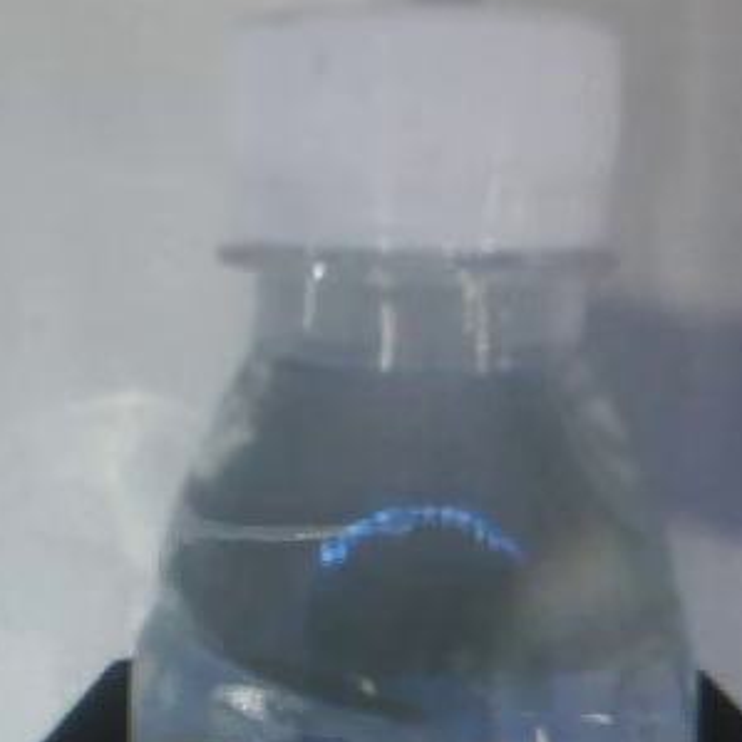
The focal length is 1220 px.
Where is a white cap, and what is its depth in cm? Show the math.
Pixel: (418, 130)
Edge pixels: (229, 123), (616, 134)
Size in the image = √((616 − 229)² + (134 − 123)²) = 387 px
Physical size ≈ 4.1 cm
Distance = focal length × physical size / size in the image = 1220 × 4.1 / 387 = 12.9 cm
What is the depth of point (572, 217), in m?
0.130
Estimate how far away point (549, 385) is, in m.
0.134
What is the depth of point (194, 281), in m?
0.136
